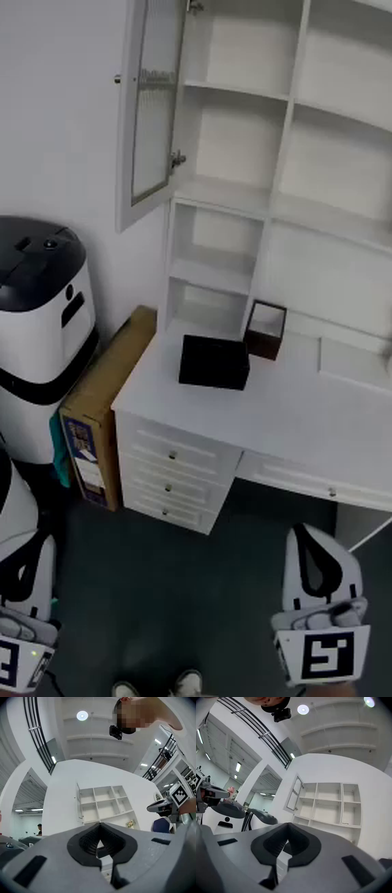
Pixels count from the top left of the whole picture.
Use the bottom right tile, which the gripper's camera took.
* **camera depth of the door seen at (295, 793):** 0.94 meters
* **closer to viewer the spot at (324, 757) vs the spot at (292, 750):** The spot at (324, 757)
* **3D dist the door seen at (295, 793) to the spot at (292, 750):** 5.36 meters
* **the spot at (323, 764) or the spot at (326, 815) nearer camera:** The spot at (326, 815)
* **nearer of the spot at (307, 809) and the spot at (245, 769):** The spot at (307, 809)
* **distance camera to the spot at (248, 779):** 1.13 meters
